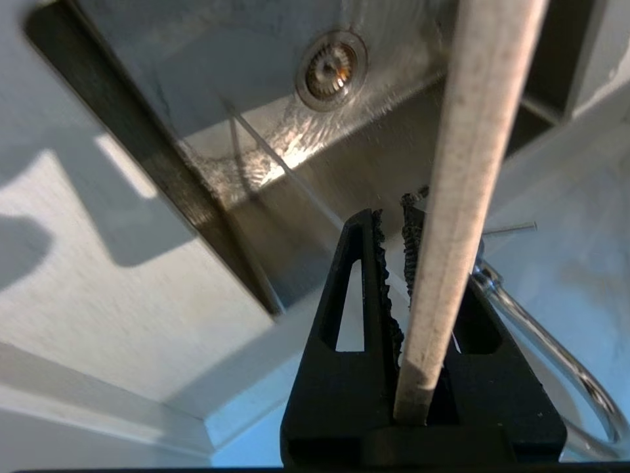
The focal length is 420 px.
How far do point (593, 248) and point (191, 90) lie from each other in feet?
2.162

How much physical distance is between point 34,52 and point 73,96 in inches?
1.14

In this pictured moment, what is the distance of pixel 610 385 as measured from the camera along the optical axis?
0.555 meters

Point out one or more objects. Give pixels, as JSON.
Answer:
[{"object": "board", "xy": [462, 217]}]

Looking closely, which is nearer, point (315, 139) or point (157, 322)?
point (157, 322)

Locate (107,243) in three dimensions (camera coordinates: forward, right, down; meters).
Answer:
(0.343, -0.159, 0.005)

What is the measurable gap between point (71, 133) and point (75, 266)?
115 mm

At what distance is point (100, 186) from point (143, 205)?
0.035 metres

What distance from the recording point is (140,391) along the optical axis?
0.489 meters

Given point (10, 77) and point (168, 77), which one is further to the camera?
point (168, 77)

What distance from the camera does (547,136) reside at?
0.654m

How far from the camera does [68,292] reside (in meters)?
0.354

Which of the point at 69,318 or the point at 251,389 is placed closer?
the point at 69,318

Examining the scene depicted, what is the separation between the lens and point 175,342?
467 mm

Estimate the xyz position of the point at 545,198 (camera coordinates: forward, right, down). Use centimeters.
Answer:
(72.9, 41.5, -6.8)

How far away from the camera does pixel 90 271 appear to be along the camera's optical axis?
0.353 meters

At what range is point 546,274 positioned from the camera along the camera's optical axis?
2.154 feet

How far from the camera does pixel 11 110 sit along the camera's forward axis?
25.2cm
